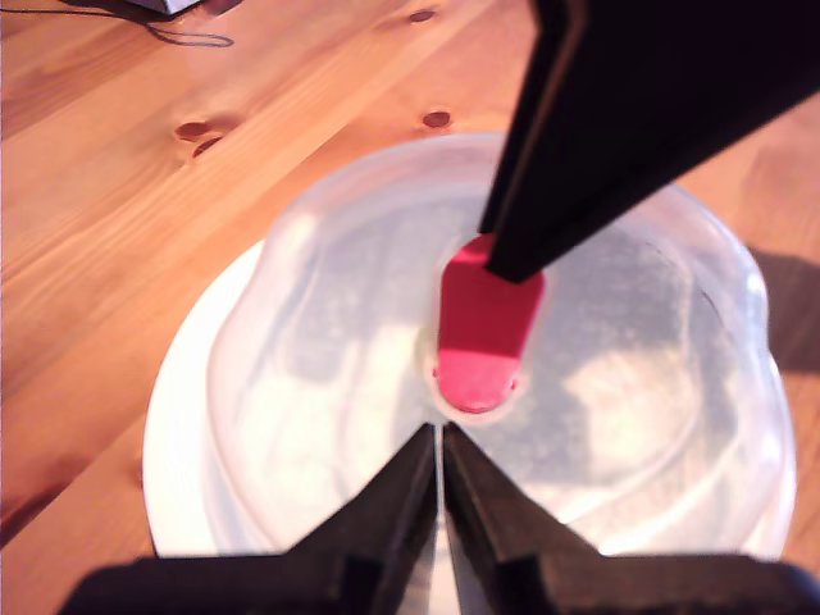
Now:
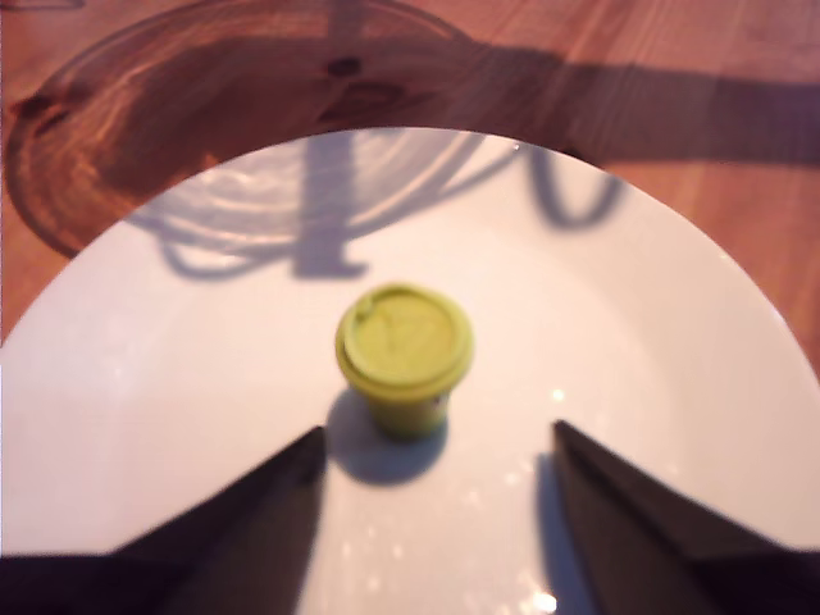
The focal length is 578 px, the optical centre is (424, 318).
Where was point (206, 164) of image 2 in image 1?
hidden
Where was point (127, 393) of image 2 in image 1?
[260, 365]
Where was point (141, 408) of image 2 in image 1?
[269, 376]
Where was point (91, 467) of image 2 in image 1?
[235, 412]
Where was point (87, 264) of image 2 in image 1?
[240, 270]
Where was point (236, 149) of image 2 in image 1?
hidden
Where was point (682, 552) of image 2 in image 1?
on the gripper
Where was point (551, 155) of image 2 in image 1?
hidden
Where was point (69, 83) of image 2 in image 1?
[221, 113]
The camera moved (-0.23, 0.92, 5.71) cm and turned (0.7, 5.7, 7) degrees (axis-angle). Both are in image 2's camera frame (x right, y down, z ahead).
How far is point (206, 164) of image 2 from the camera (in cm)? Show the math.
Match in image 1: hidden, so can't triangulate
Depth by eye ≈ 22.2 cm
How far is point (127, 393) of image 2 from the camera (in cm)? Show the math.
Match in image 1: (260, 365)
Lens distortion: small
With the camera's turn undone = (260, 365) rotated by (-0.7, -5.7, -7) degrees = (203, 398)
Disparity in x = 203 - 127 = 76 px
Pixels from centre = 203 - 424 = -221 px
Depth = (focal length · move right - pixels from centre · move ahead) / disparity = (578 · (-0.23) - (-221) · 5.71) / 76 = (-132.94 - (-1261.91)) / 76 = 1128.97 / 76 = 14.9 cm
